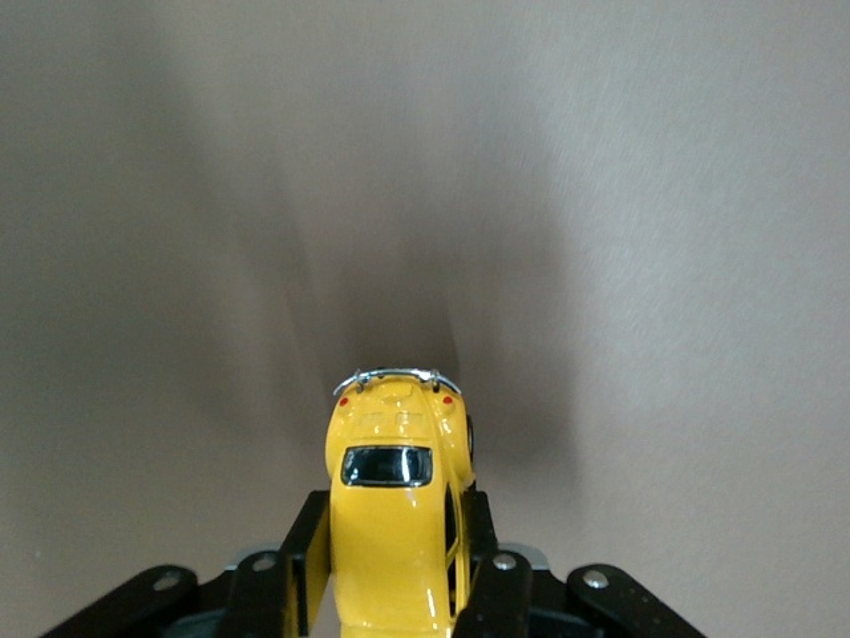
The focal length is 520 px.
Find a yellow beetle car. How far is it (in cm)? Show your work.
Position in the image: (400, 432)
Opposite edges: (330, 503), (460, 503)
Size in pixels = 460 - 330 = 130 px
Real size ≈ 3.8 cm
Depth = focal length * real size / size in pixels = 520 * 3.8 / 130 = 15.2 cm
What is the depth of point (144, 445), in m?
0.21
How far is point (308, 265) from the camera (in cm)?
18.2
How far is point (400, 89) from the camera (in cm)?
16.5
